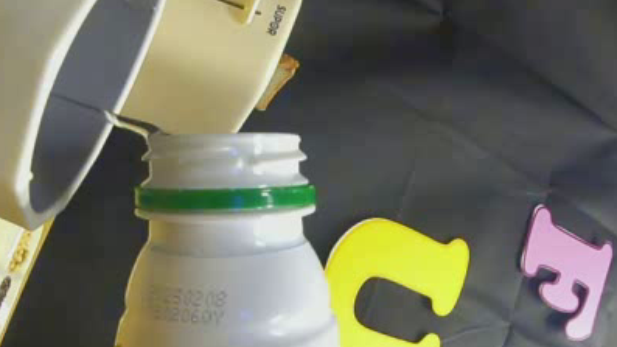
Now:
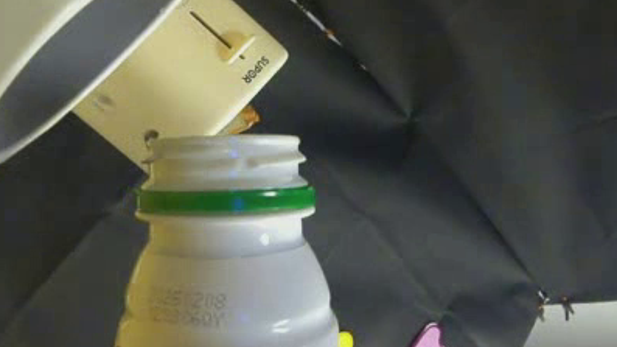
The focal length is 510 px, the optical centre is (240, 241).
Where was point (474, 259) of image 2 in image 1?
[557, 130]
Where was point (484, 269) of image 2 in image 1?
[570, 138]
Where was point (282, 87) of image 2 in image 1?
[309, 25]
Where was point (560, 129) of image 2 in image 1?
out of view
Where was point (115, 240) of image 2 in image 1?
hidden
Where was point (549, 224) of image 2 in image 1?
out of view
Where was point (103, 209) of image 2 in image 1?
hidden
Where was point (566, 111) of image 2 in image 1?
out of view
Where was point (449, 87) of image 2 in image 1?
out of view
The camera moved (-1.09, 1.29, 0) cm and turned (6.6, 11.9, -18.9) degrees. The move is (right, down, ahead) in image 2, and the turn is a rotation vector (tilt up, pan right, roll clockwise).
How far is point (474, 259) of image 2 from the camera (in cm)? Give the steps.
In image 1: (557, 130)
Lens distortion: too large to triangulate
Estimated depth ≈ 140.2 cm
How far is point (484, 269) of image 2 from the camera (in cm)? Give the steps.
In image 1: (570, 138)
Lens distortion: too large to triangulate
Estimated depth ≈ 142.3 cm
